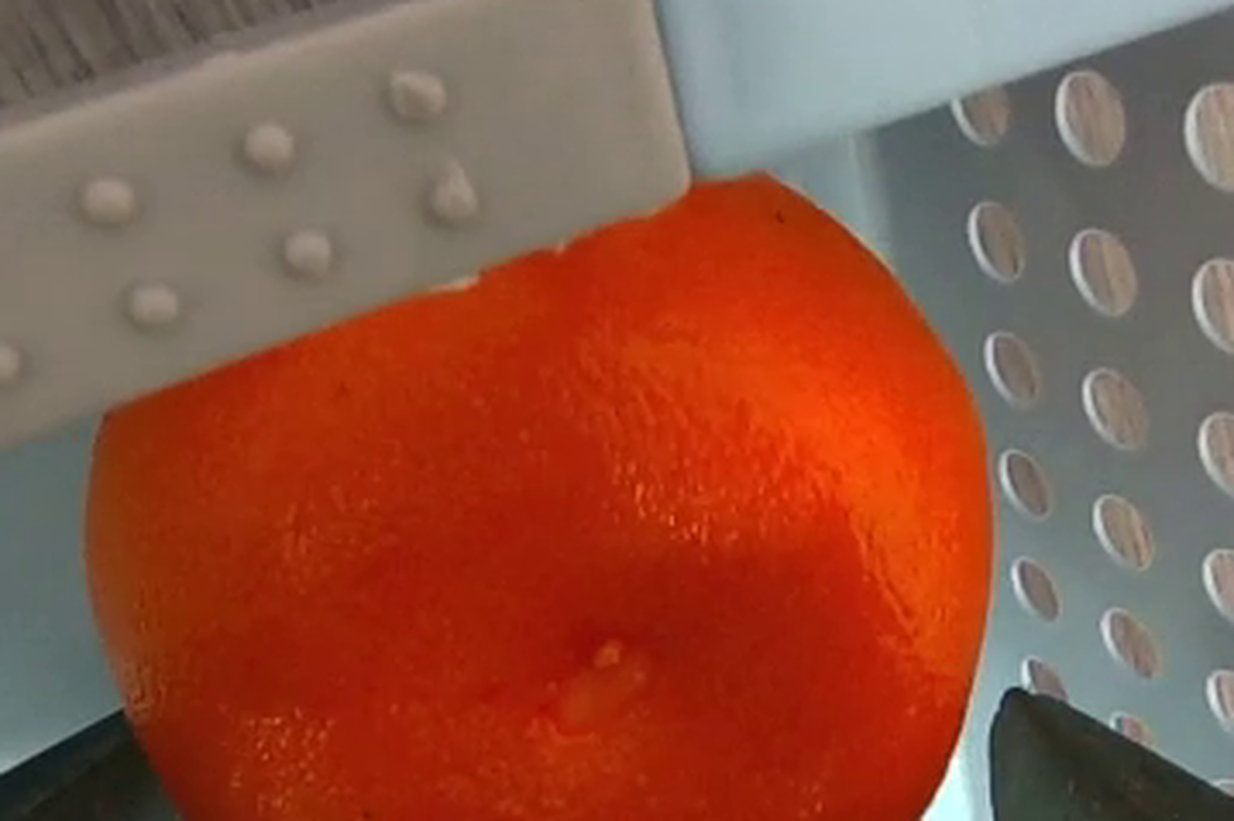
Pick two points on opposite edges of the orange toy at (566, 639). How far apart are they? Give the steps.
Real size ≈ 7.2 cm
Endpoints: (170, 791), (986, 480)
Size in the image = √((986 − 170)² + (791 − 480)²) = 873 px
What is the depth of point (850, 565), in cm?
10.2
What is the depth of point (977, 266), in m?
0.144
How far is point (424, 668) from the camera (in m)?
0.099
